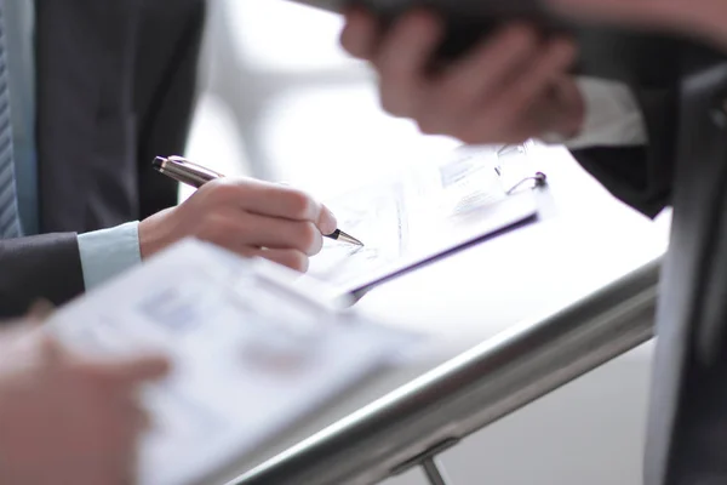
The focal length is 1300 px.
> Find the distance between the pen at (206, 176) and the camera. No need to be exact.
84 centimetres.
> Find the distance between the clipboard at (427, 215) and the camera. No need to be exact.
77 centimetres.
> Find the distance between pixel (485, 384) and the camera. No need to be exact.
65 centimetres.
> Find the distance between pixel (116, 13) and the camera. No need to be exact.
100 centimetres.
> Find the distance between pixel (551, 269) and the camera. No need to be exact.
105 centimetres.
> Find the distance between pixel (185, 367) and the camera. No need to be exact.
54 centimetres.
